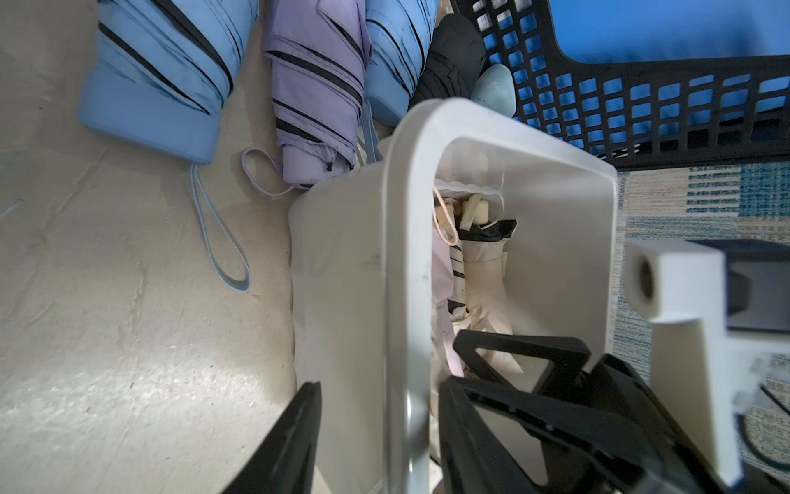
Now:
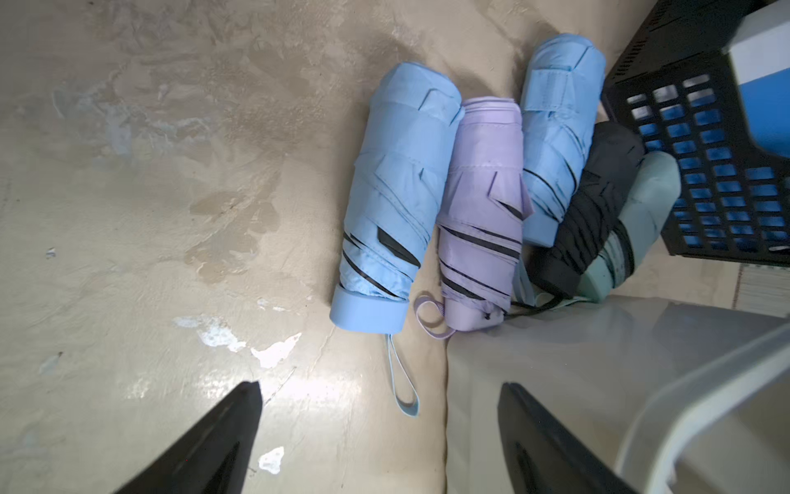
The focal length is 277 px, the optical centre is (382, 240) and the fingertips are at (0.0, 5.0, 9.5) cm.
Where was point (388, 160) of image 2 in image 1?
out of view
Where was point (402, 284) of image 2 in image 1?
[199, 85]
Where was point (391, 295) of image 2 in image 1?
[181, 95]
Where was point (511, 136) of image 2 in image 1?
out of view
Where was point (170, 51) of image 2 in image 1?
out of view
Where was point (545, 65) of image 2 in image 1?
out of view
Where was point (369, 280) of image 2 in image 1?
[136, 58]
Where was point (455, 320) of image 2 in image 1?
[292, 171]
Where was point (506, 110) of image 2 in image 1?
out of view
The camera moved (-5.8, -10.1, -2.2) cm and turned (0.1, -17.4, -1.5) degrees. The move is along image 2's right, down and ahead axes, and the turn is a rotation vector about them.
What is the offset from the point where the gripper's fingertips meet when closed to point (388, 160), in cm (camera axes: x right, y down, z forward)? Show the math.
Same point in image 1: out of view, so can't triangulate
Depth ≈ 16.1 cm
Right of the camera ≈ 0.3 cm
Down from the camera ≈ -4.3 cm
From the fingertips = (right, down, depth) - fingertips = (0.3, -4.3, 16.1) - (0.0, 5.0, 9.5) = (0.3, -9.3, 6.6) cm
Between the fingers? no
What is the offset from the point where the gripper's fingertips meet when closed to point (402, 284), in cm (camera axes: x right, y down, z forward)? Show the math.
Same point in image 1: (199, 85)
Lens distortion: small
With the camera's turn undone = (199, 85) rotated by (-0.1, 17.4, 1.5) degrees = (306, 103)
Parallax in y = 103 - 284 = -181 px
Pixels from centre = 103 - 240 = -137 px
Depth = (focal length * move down - pixels from centre * move ahead) / parallax = (277 * (-10.1) - (-137) * (-2.2)) / (-181) = (-2797.7 - 301.4) / (-181) = -3099.1 / (-181) = 17.1 cm
Right of the camera = (x - centre x) * depth / focal length = (402 - 382) * 17.1 / 277 = 1.2 cm
Down from the camera = (y - centre y) * depth / focal length = (284 - 240) * 17.1 / 277 = 2.7 cm
From the fingertips = (right, down, depth) - fingertips = (1.2, 2.7, 17.1) - (0.0, 5.0, 9.5) = (1.2, -2.3, 7.6) cm
Between the fingers? no
